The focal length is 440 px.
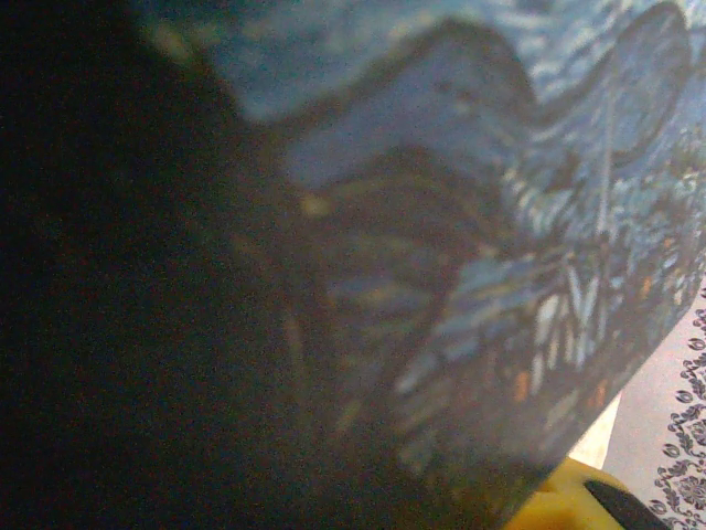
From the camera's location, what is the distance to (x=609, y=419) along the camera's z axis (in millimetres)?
417

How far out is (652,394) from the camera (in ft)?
1.578

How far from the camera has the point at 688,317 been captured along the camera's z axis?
1.588 feet

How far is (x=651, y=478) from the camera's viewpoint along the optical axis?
459mm

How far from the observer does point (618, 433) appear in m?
0.488

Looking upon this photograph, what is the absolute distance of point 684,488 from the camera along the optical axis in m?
0.440
